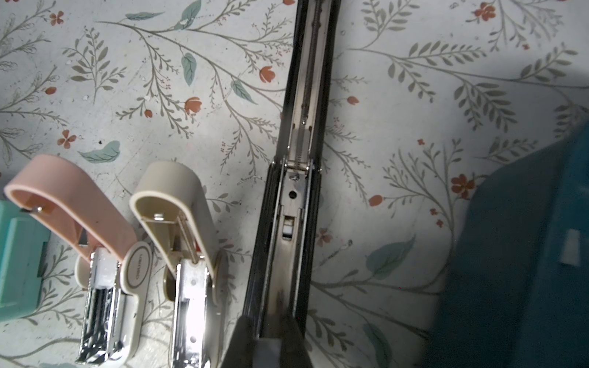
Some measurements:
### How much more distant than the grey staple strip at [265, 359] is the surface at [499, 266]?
About 1.2 inches.

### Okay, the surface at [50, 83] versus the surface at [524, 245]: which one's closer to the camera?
The surface at [524, 245] is in front.

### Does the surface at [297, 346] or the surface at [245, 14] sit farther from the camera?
Looks like the surface at [245, 14].

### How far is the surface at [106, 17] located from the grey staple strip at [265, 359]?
That's roughly 9.1 inches.

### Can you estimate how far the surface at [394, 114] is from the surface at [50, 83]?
Roughly 9.3 inches.

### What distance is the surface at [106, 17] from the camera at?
The depth is 6.7 inches.

